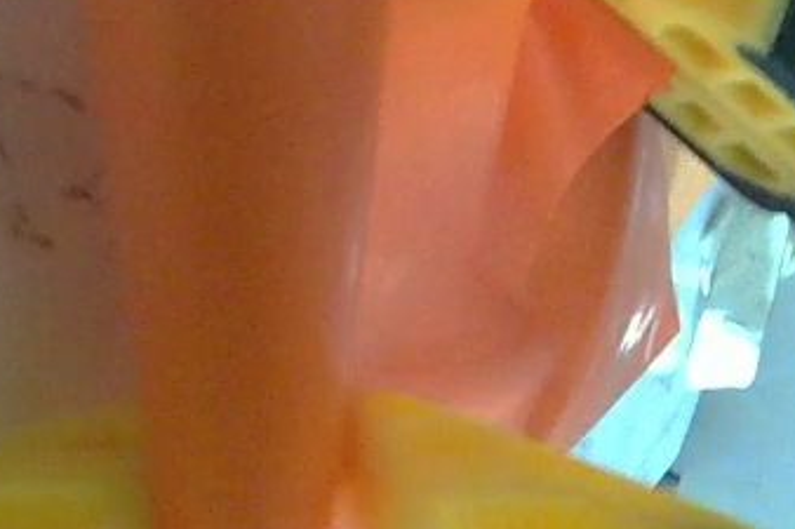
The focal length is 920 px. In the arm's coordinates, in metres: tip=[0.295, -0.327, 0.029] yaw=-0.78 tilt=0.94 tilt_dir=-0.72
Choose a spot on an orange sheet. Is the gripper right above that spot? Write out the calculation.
Orange sheet: pixel (222, 62)
Where the gripper would land: (271, 437)
Offset right in the picture ≈ 0.000 m
Offset up in the picture ≈ 0.040 m
Picture right, in the arm's axes = (cos(yaw), sin(yaw)) = (cos(-0.78), sin(-0.78)) = (0.711, -0.703)
Picture up, in the arm's axes = (-sin(yaw), cos(yaw)) = (0.703, 0.711)
Move = offset right * picture right + offset up * picture up = 0.000 * (0.711, -0.703) + 0.040 * (0.703, 0.711) = (0.028, 0.028) m
New position = tip + move = (0.295, -0.327) + (0.028, 0.028) = (0.323, -0.299) m
Distance to move = sqrt(0.028^2 + 0.028^2) = 0.040 m
Lined up (within 0.02 m)? 0.040 >= 0.02, so no
